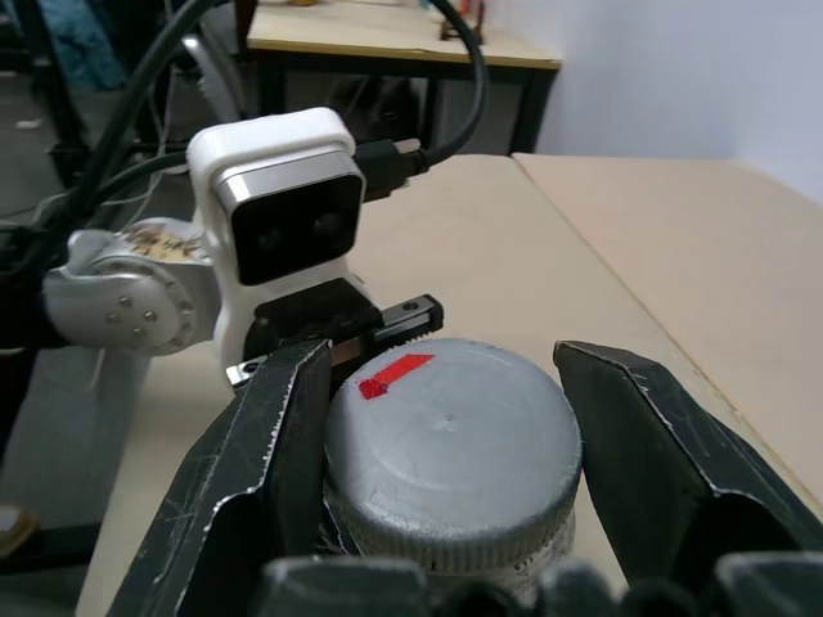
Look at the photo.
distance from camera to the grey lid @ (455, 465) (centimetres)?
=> 8.0 centimetres
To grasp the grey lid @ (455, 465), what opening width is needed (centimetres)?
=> 4.1 centimetres
